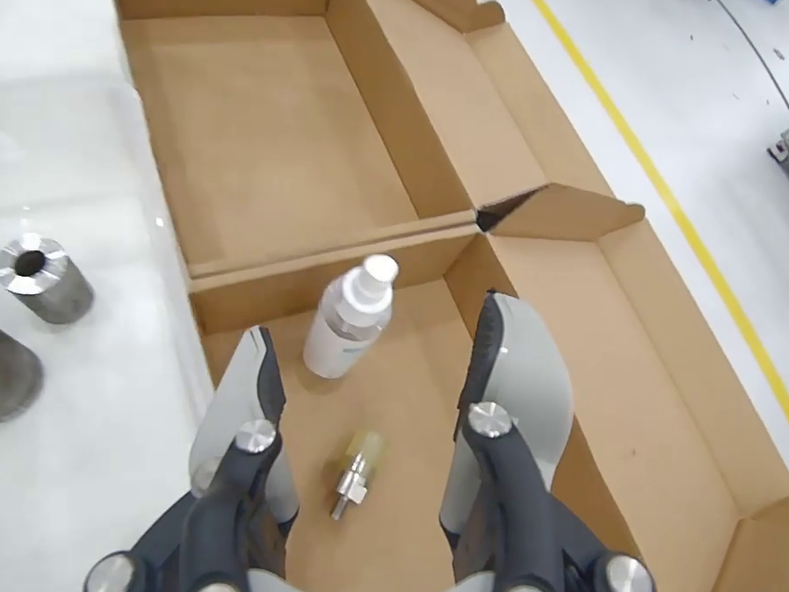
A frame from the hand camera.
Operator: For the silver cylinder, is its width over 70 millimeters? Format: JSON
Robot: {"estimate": false}
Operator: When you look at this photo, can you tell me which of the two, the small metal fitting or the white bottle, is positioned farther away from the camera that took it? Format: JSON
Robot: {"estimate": "small metal fitting"}
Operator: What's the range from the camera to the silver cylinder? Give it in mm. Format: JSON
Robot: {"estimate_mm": 233}
